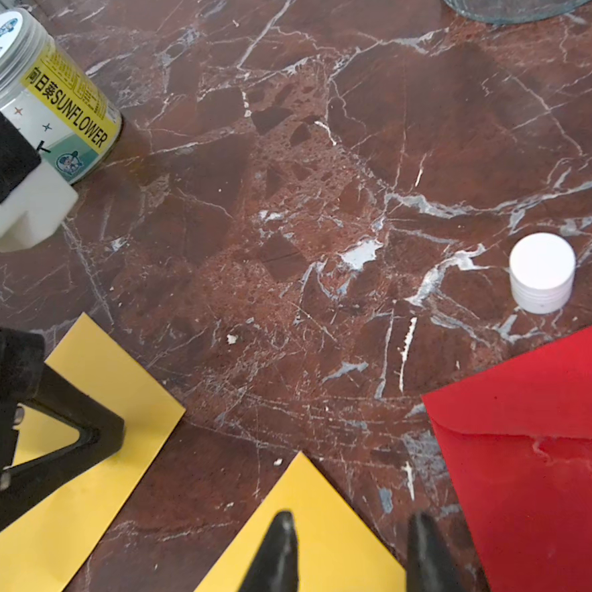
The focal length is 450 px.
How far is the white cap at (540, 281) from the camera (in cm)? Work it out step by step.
Real size ~ 3.1 cm
Edge pixels: (537, 314), (545, 232)
Apparent size = sqrt((545 - 537)**2 + (314 - 232)**2) = 82 px
Depth = focal length * real size / apparent size = 450 * 3.1 / 82 = 17.0 cm
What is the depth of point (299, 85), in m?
0.311
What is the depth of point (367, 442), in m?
0.188
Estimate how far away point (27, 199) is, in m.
0.178
